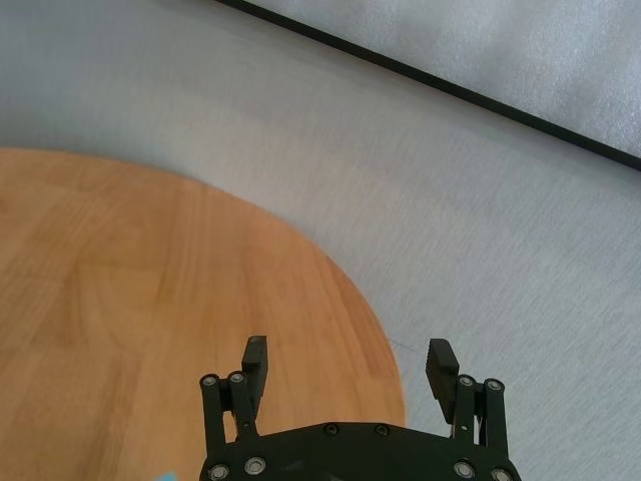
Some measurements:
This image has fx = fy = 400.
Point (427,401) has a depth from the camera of 64 centimeters.
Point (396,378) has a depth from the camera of 37 centimeters.
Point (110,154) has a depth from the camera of 63 centimeters.
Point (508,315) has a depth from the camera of 55 centimeters.
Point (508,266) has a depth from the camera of 52 centimeters.
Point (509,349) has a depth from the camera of 57 centimeters.
